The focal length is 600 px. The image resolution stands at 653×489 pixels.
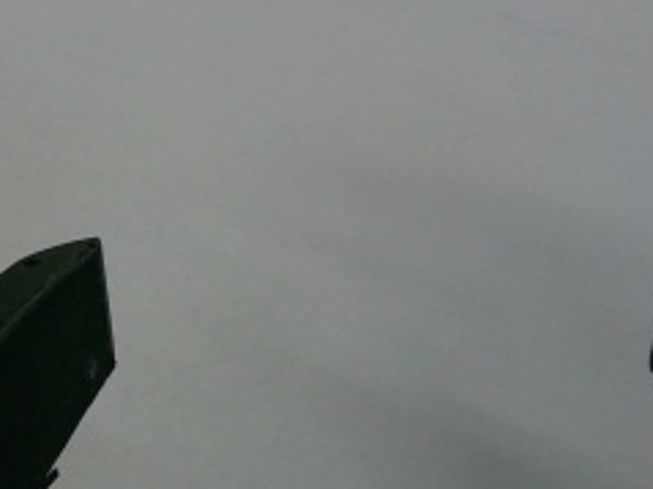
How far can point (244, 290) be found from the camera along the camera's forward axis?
6.32 inches

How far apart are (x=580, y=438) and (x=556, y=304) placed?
0.113ft

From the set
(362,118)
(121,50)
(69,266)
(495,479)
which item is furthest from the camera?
(121,50)

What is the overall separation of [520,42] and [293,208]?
11.6 cm

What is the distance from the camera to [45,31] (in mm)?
244

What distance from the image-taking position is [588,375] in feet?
0.463

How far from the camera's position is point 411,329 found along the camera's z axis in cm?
15.1

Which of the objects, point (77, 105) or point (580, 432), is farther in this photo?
point (77, 105)

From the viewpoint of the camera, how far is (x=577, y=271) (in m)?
0.159

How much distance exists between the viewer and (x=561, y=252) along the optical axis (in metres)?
0.163

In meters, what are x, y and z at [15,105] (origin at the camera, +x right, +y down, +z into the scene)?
(-0.114, -0.051, 0.215)

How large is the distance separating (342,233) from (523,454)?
0.074 metres

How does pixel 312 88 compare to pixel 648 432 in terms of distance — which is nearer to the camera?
pixel 648 432

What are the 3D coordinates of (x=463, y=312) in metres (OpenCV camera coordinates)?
(0.035, 0.017, 0.153)

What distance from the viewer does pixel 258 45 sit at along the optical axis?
0.230m

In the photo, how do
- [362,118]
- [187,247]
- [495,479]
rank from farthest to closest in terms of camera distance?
[362,118] → [187,247] → [495,479]

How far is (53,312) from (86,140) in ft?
0.464

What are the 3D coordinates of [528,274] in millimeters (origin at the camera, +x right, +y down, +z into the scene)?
(54, 8, 159)

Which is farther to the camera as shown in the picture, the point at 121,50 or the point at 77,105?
the point at 121,50

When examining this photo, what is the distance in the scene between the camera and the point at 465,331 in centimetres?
15.0

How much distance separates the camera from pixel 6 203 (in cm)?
18.5

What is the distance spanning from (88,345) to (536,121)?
16.1 centimetres

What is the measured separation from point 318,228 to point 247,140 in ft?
0.149
